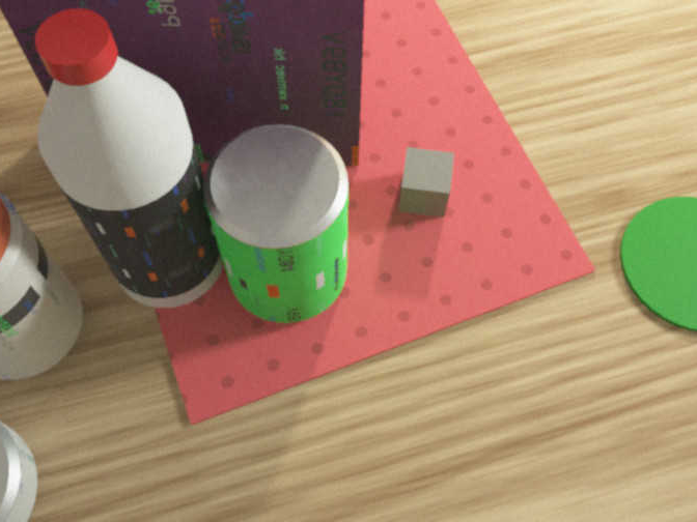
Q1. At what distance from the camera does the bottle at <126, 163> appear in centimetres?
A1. 35.9 centimetres

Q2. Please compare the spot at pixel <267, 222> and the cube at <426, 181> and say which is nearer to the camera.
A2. the spot at pixel <267, 222>

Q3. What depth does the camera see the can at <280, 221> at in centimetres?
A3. 39.4 centimetres

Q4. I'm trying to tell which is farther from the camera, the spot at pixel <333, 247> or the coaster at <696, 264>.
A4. the coaster at <696, 264>

